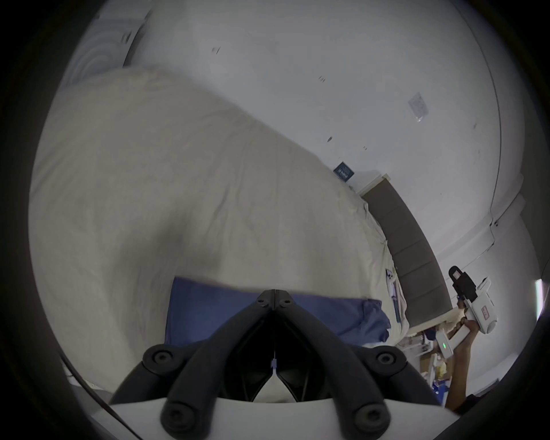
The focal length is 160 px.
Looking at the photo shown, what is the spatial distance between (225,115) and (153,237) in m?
0.64

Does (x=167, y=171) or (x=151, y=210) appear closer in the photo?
(x=151, y=210)

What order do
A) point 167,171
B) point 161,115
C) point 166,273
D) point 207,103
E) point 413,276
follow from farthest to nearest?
point 413,276, point 207,103, point 161,115, point 167,171, point 166,273

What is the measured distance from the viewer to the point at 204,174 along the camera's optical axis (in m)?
0.33

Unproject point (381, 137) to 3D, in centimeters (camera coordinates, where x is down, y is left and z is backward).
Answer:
(-65.2, -82.9, -98.5)

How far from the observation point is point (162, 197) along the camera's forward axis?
240mm

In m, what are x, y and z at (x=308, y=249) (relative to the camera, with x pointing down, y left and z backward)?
(0.079, -0.090, -0.427)

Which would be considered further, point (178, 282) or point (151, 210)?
point (151, 210)

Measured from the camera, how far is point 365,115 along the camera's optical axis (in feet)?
2.88

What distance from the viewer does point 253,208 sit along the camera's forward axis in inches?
14.69

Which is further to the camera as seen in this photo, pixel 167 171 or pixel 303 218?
pixel 303 218

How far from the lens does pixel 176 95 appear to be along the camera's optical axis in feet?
1.47

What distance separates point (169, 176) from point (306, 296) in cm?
38.1

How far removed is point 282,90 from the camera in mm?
788

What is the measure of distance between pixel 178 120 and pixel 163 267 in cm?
43.7

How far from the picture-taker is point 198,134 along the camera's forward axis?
394 mm

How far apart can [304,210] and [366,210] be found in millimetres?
807

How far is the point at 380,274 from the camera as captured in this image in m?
0.67

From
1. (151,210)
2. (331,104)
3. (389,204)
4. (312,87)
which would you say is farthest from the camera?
(389,204)

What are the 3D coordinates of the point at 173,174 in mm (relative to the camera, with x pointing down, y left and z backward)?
(-93, 206, -277)

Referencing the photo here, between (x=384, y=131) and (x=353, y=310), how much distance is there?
1.26m

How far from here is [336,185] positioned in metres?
0.97

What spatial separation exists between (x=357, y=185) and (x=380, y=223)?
1.511 feet
